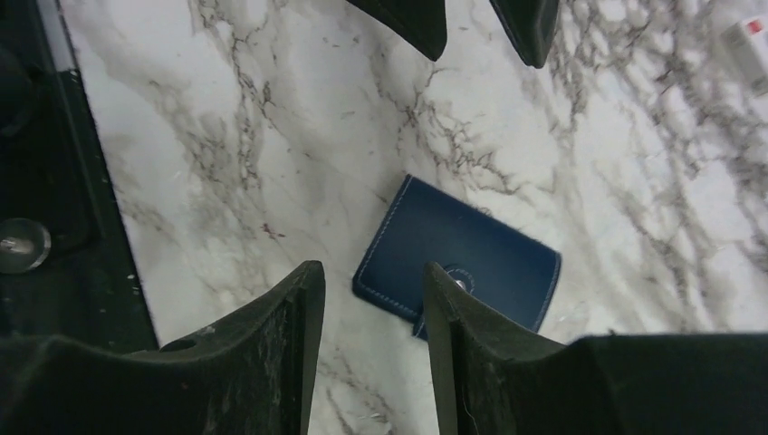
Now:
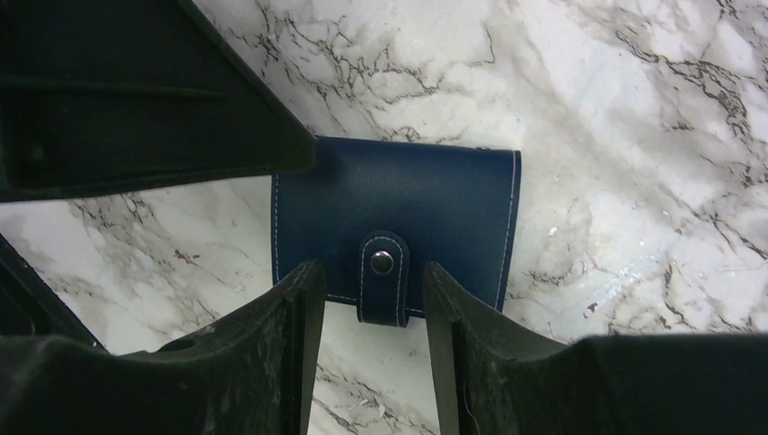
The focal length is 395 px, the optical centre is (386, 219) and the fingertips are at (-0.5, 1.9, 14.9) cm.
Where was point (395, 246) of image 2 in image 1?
[469, 280]
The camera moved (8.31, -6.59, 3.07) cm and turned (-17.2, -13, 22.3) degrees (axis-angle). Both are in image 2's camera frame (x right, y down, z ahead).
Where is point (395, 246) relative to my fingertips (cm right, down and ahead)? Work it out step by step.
Same point in image 1: (469, 280)
Lens distortion: small
Without the rotation = (469, 280) rotated by (17.2, 13, -22.3) degrees = (564, 105)
Parallax in x = 564 - 395 = 169 px
Pixels from centre = 564 - 386 = 178 px
Depth = (focal length * move right - pixels from centre * move ahead) / parallax = (395 * 8.31 - 178 * 3.07) / 169 = (3282.45 - 546.46) / 169 = 2735.99 / 169 = 16.2 cm
Right of the camera = (x - centre x) * depth / focal length = (395 - 386) * 16.2 / 395 = 0.4 cm
Down from the camera = (y - centre y) * depth / focal length = (246 - 219) * 16.2 / 395 = 1.1 cm
From the fingertips = (right, down, depth) - fingertips = (0.4, 1.1, 16.2) - (-0.5, 1.9, 14.9) = (0.9, -0.8, 1.3) cm
Between the fingers? maybe
